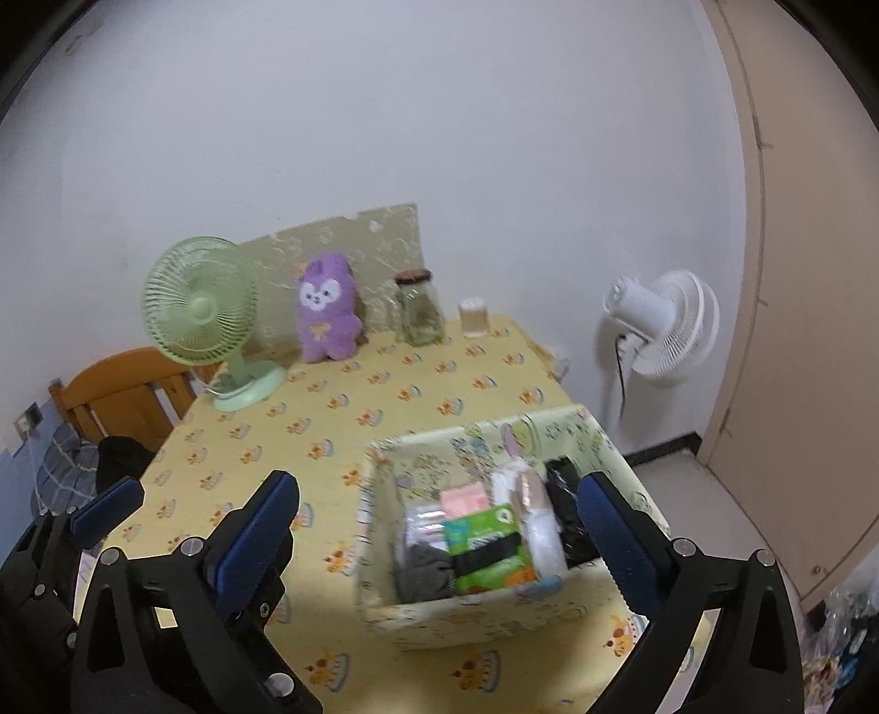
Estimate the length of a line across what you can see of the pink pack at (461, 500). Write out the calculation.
True size ≈ 4.0 cm
Edge pixels: (442, 506), (487, 494)
Size in the image = sqrt((487 - 442)^2 + (506 - 494)^2) = 47 px
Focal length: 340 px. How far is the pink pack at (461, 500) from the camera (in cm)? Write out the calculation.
Distance = focal length * true size / size in the image = 340 * 4.0 / 47 = 28.9 cm
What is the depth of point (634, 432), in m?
1.049
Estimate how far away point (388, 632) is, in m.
0.146
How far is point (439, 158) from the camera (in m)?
0.603
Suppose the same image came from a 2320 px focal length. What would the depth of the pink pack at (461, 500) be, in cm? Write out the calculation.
Distance = focal length * true size / size in the image = 2320 * 4.0 / 47 = 197.4 cm
